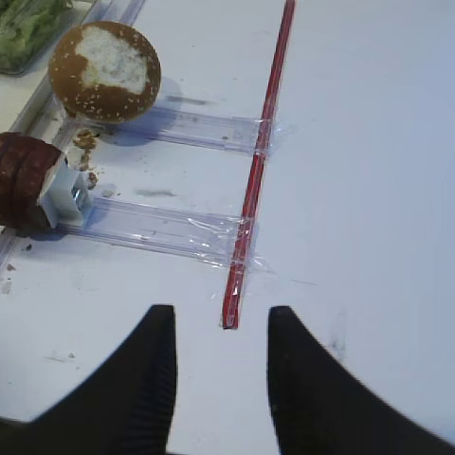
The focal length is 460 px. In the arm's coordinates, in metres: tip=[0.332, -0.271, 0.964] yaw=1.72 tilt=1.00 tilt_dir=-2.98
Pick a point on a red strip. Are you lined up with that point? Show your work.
Red strip: pixel (259, 162)
Spot straight below the gripper: (223, 450)
Gap right in the image ≈ 0.028 m
Gap up in the image ≈ 0.213 m
Image right, in the arm's axes = (cos(yaw), sin(yaw)) = (cos(1.72), sin(1.72)) = (-0.149, 0.989)
Image up, in the arm's axes = (-sin(yaw), cos(yaw)) = (-0.989, -0.149)
Move = gap right × image right + gap up × image up = 0.028 × (-0.149, 0.989) + 0.213 × (-0.989, -0.149) = (-0.215, -0.004) m
New position = tip + move = (0.332, -0.271) + (-0.215, -0.004) = (0.117, -0.275) m
Distance to move = √((-0.215)² + (-0.004)²) = 0.215 m
Lined up (within 0.02 m)? 0.215 ≥ 0.02, so no
